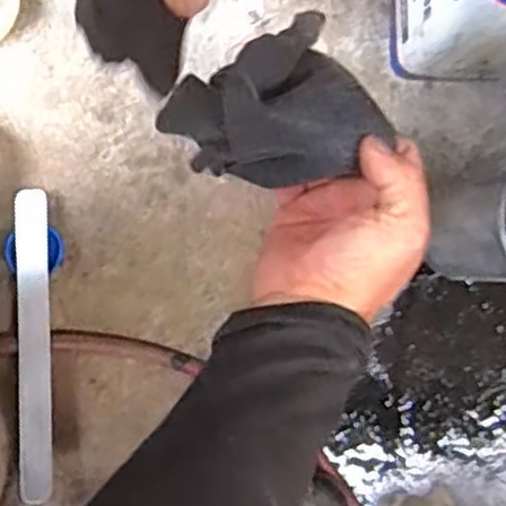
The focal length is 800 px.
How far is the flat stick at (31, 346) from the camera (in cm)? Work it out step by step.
Edge pixels: (31, 189), (35, 505)
Actual span ≈ 25.9 cm
Apparent span = √((35 - 31)² + (505 - 189)²) = 316 px
Depth = focal length · actual span / apparent span = 800 · 25.9 / 316 = 65.6 cm
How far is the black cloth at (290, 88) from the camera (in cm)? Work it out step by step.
Edge pixels: (191, 168), (356, 79)
Actual span ≈ 10.4 cm
Apparent span = √((356 - 191)² + (168 - 79)²) = 187 px
Depth = focal length · actual span / apparent span = 800 · 10.4 / 187 = 44.5 cm
